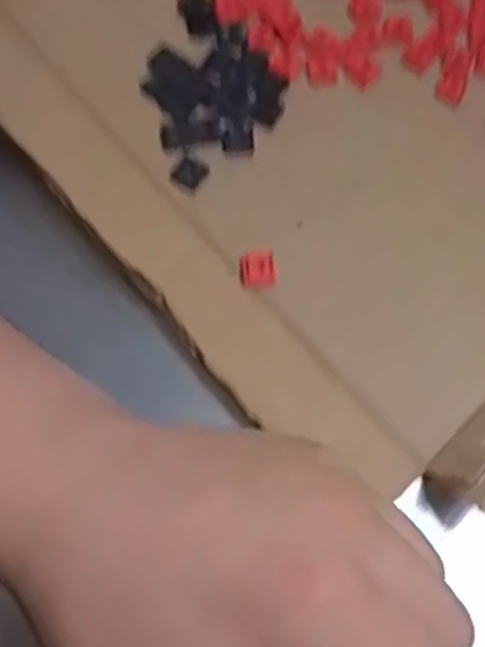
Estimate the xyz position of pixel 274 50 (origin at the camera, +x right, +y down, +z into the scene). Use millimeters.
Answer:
(15, -132, 318)

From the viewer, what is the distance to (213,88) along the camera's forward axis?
310 mm

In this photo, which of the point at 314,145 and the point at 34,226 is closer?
the point at 314,145

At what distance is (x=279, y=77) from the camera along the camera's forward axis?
1.017 ft

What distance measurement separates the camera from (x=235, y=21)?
0.32 m

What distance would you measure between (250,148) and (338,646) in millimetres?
204

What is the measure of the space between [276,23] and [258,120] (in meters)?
0.06

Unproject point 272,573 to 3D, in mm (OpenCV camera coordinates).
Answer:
(8, 59, 168)

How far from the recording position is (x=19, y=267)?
0.42 metres

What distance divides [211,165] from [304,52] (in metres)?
0.08

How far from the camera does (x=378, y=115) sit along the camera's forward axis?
1.009 ft

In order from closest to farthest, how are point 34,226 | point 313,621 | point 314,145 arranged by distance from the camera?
point 313,621
point 314,145
point 34,226

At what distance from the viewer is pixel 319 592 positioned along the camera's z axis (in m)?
0.16

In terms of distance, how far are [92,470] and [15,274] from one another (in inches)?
9.80

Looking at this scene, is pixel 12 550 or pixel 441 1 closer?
pixel 12 550

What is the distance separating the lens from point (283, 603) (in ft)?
0.54

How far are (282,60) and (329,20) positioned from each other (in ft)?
0.12

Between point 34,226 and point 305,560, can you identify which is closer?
point 305,560

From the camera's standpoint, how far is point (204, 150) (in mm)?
297

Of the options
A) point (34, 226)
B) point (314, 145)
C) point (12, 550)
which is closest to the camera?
point (12, 550)

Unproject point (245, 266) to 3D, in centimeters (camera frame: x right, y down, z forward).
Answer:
(0.2, -2.4, 27.7)

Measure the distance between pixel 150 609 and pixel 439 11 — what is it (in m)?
0.29

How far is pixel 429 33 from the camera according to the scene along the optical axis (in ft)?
1.04
